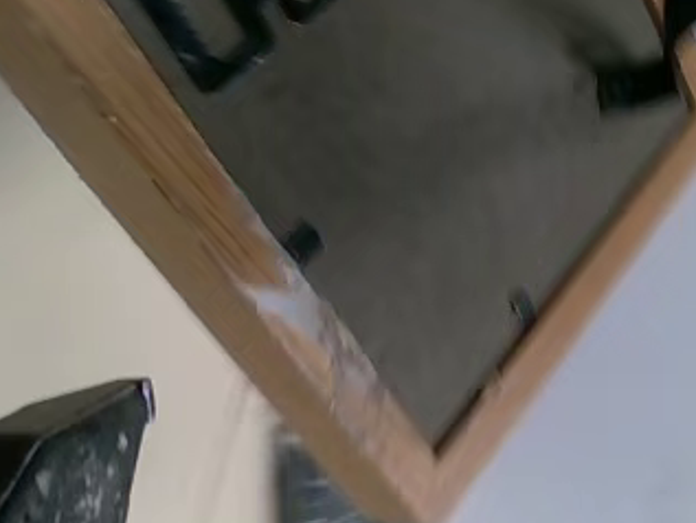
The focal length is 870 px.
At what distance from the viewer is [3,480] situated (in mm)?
69

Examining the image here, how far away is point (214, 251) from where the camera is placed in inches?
4.81

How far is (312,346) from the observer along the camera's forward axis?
0.13m

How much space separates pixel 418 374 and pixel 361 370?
0.048ft

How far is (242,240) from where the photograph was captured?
0.12 meters

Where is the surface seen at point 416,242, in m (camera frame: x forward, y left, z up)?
(0.151, -0.012, 0.003)

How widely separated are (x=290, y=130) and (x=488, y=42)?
2.11 inches

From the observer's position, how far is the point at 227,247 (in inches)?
4.86

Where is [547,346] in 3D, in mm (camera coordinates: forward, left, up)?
(180, -42, -18)

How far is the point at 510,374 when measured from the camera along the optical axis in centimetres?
17.0

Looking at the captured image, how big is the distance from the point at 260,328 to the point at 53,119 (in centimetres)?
4.0

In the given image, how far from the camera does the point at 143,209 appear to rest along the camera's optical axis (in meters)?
0.12

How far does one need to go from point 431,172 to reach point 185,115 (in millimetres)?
51

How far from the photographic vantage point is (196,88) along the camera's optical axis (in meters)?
0.12

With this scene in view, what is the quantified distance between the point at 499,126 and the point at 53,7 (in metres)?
0.09

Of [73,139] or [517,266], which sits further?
[517,266]

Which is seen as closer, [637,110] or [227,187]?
[227,187]

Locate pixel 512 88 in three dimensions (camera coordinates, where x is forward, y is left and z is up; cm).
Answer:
(17.2, -3.3, 3.4)

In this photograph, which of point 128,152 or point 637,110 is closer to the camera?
point 128,152

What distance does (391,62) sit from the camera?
0.481 ft
